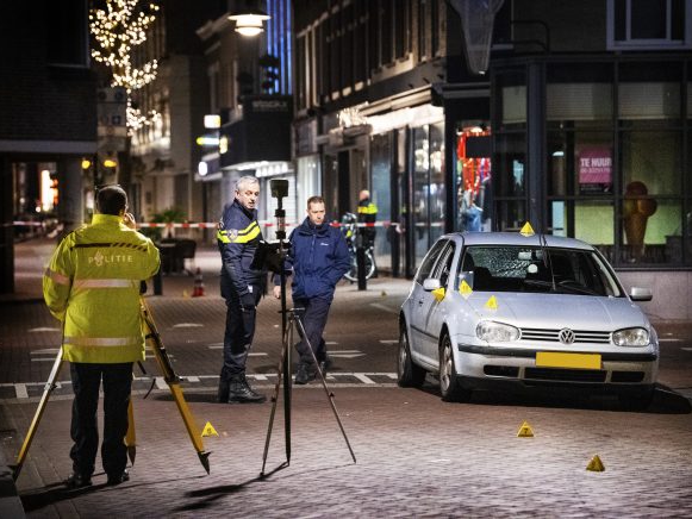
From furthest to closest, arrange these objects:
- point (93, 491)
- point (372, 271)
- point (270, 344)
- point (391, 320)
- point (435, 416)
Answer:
point (372, 271), point (391, 320), point (270, 344), point (435, 416), point (93, 491)

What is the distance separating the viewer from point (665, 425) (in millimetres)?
12986

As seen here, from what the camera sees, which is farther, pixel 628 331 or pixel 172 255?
pixel 172 255

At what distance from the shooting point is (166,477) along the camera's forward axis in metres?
10.4

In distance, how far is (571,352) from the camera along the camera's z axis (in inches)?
528

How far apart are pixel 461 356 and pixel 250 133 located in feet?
134

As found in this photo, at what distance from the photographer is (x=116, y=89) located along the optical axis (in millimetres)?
32261

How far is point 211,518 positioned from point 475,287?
5.96 meters

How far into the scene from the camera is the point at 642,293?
14221mm

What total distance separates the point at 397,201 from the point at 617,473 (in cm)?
2742

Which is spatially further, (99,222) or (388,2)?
(388,2)

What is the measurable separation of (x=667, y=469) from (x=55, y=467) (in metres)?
3.83

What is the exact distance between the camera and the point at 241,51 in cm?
6638

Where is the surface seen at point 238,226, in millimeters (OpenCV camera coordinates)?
(-898, -274, 14424)

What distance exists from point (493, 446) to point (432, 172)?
23.5 m

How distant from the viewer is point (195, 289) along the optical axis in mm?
31116

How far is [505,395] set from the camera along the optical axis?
14872 mm

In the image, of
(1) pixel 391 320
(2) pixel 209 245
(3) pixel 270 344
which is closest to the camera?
(3) pixel 270 344

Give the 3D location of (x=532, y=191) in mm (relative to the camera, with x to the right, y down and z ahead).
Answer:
(2784, -1020, 25634)

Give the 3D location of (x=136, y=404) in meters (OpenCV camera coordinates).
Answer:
(-1.75, 1.21, 14.41)

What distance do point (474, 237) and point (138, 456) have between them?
480 centimetres

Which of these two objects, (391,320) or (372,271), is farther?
(372,271)

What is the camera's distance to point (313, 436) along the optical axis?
12165 millimetres
